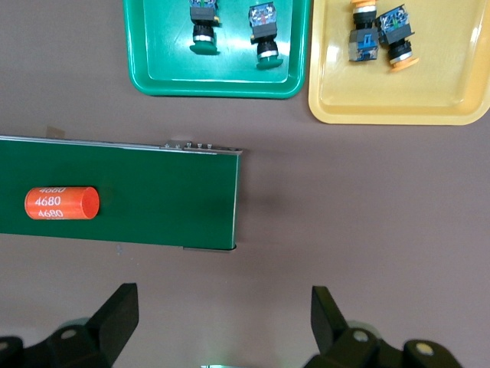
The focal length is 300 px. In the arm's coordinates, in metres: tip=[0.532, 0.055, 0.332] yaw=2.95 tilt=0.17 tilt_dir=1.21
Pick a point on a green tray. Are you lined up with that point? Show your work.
Green tray: pixel (165, 68)
Going straight down, the gripper lands at: (243, 164)
Gap right in the image ≈ -0.115 m
Gap up in the image ≈ 0.150 m
Image right, in the arm's axes = (cos(yaw), sin(yaw)) = (cos(2.95), sin(2.95)) = (-0.982, 0.190)
Image up, in the arm's axes = (-sin(yaw), cos(yaw)) = (-0.190, -0.982)
Move = gap right × image right + gap up × image up = -0.115 × (-0.982, 0.190) + 0.150 × (-0.190, -0.982) = (0.084, -0.169) m
Goal = tip + move = (0.532, 0.055) + (0.084, -0.169) = (0.616, -0.114) m
Length of the move = √(0.084² + (-0.169)²) = 0.189 m
Lined up (within 0.02 m)? 0.189 ≥ 0.02, so no
